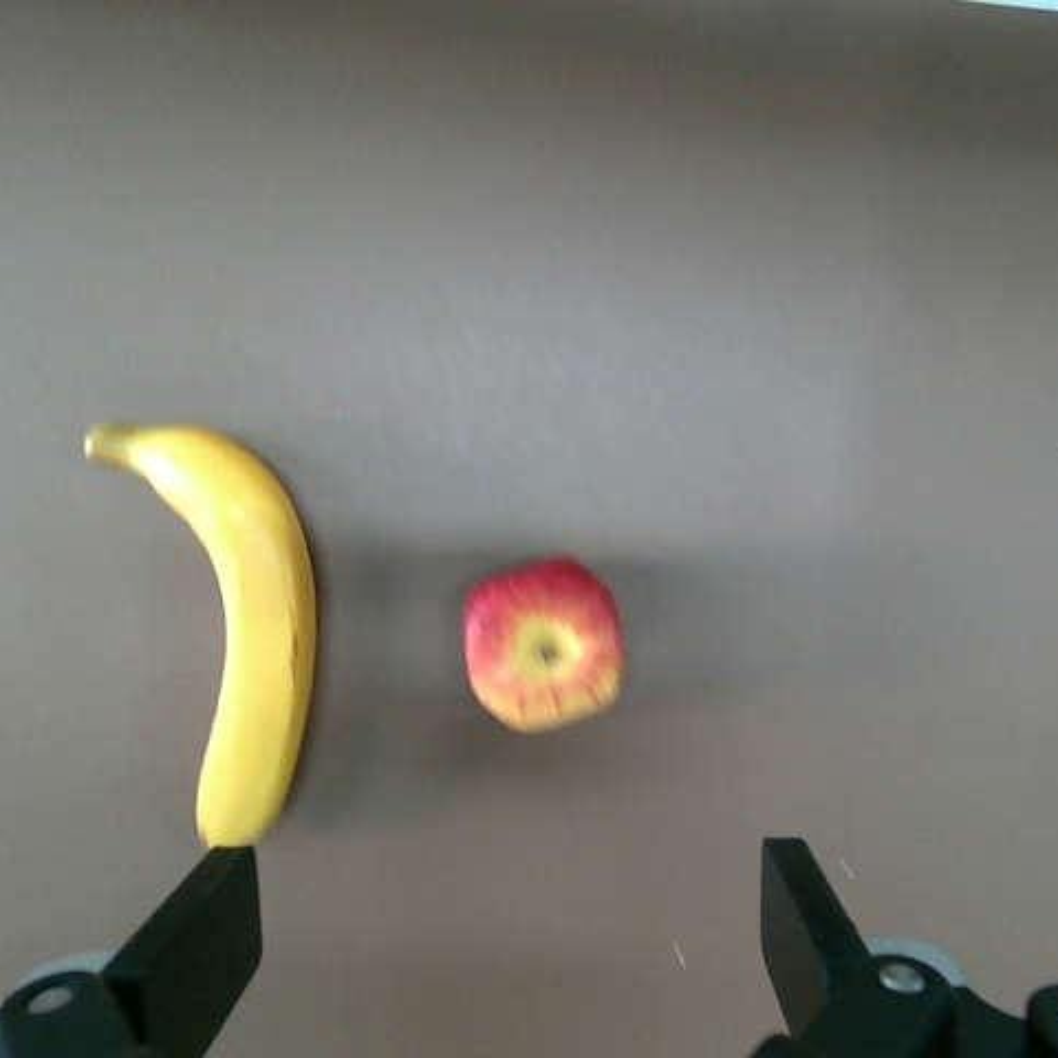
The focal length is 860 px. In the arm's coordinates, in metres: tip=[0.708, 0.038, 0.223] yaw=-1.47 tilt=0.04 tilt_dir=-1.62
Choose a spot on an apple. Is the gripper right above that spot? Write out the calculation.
Apple: at (545, 662)
Spot straight below the gripper: (524, 655)
Error right in the picture ≈ 0.008 m
Error up in the picture ≈ -0.003 m
Picture right, in the arm's axes = (cos(yaw), sin(yaw)) = (cos(-1.47), sin(-1.47)) = (0.101, -0.995)
Picture up, in the arm's axes = (-sin(yaw), cos(yaw)) = (0.995, 0.101)
Move = error right × picture right + error up × picture up = 0.008 × (0.101, -0.995) + (-0.003) × (0.995, 0.101) = (-0.002, -0.008) m
New position = tip + move = (0.708, 0.038) + (-0.002, -0.008) = (0.706, 0.030) m
Distance to move = √((-0.002)² + (-0.008)²) = 0.008 m
Lined up (within 0.02 m)? 0.008 < 0.02, so yes
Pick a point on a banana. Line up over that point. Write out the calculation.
Banana: at (201, 472)
Spot straight below the gripper: (524, 655)
Error right in the picture ≈ -0.133 m
Error up in the picture ≈ 0.074 m
Picture right, in the arm's axes = (cos(yaw), sin(yaw)) = (cos(-1.47), sin(-1.47)) = (0.101, -0.995)
Picture up, in the arm's axes = (-sin(yaw), cos(yaw)) = (0.995, 0.101)
Move = error right × picture right + error up × picture up = -0.133 × (0.101, -0.995) + 0.074 × (0.995, 0.101) = (0.060, 0.140) m
New position = tip + move = (0.708, 0.038) + (0.060, 0.140) = (0.768, 0.178) m
Distance to move = √(0.060² + 0.140²) = 0.152 m
Lined up before moving (within 0.02 m)? 0.152 ≥ 0.02, so no
